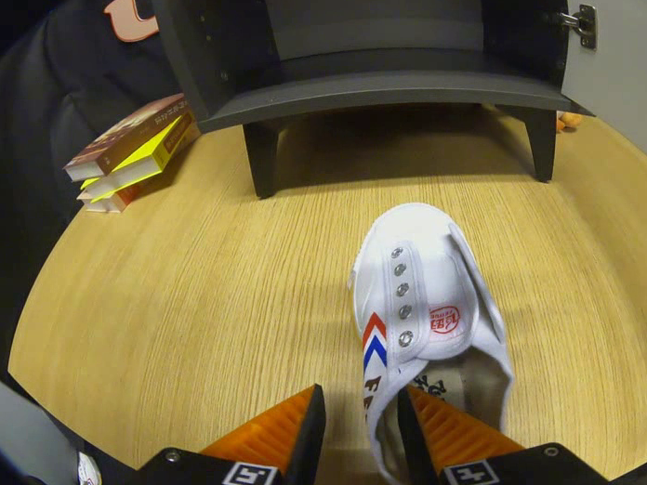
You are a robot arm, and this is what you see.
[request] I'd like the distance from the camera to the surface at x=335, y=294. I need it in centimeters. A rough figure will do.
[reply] 23 centimeters
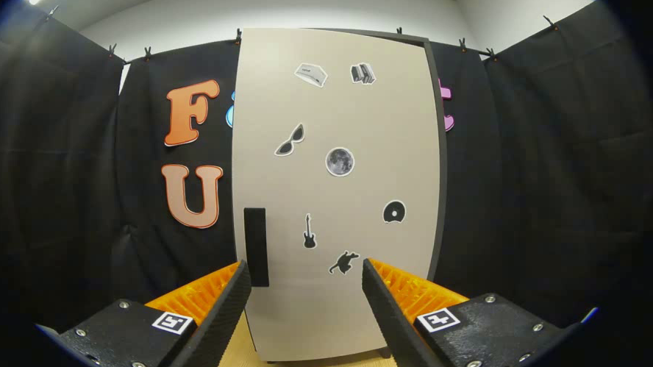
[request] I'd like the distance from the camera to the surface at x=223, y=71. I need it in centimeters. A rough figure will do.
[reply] 83 centimeters
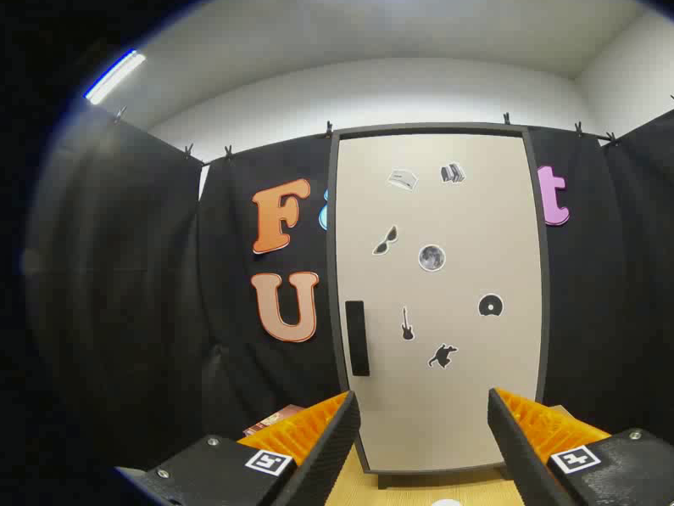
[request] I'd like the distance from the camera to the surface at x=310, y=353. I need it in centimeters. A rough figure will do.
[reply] 102 centimeters
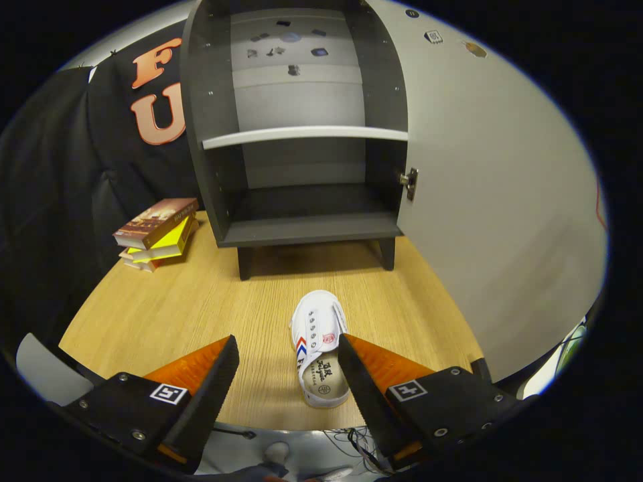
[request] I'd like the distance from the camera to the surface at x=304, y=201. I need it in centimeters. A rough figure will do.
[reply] 54 centimeters
